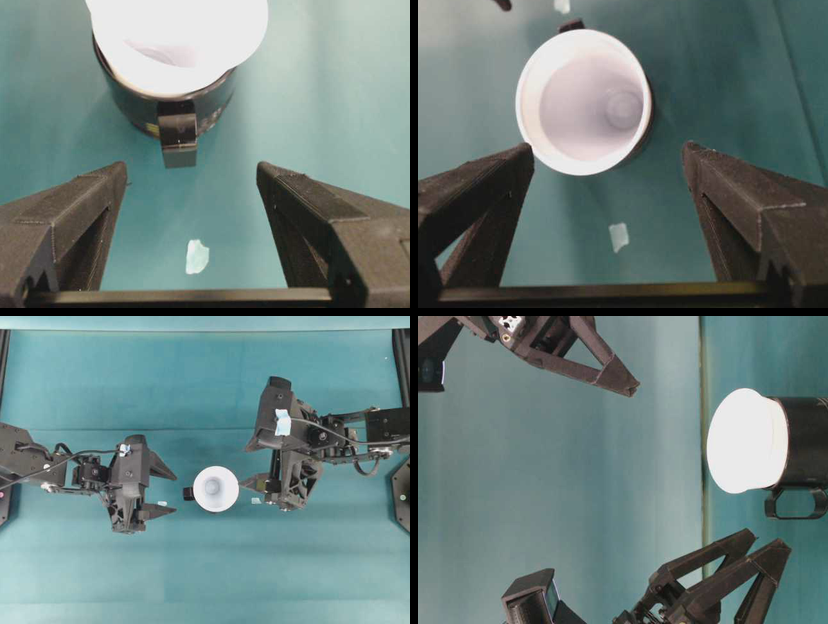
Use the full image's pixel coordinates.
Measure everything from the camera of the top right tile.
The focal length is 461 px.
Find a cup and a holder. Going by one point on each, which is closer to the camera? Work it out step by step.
Cup: pixel (583, 102), depth ≈ 31.2 cm
Holder: pixel (647, 127), depth ≈ 26.0 cm
Depths: 26.0 < 31.2
Answer: holder
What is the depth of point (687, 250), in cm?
32.7
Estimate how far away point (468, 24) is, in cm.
36.1
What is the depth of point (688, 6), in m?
0.348
